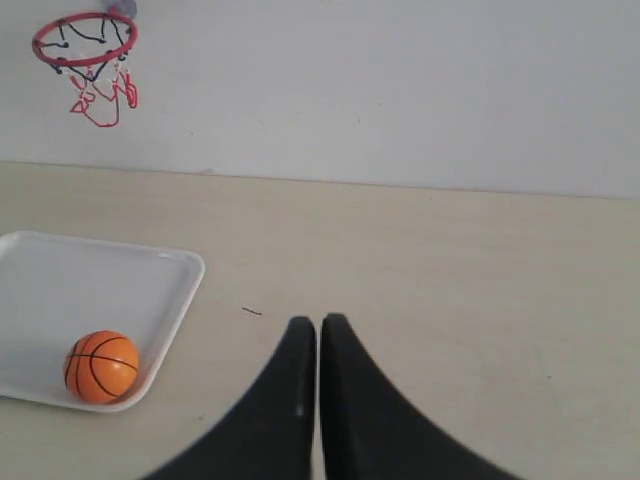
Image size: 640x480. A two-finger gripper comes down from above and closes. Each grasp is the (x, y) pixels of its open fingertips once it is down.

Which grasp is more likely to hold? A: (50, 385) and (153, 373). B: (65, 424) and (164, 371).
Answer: A

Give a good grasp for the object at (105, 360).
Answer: [[54, 397], [149, 346]]

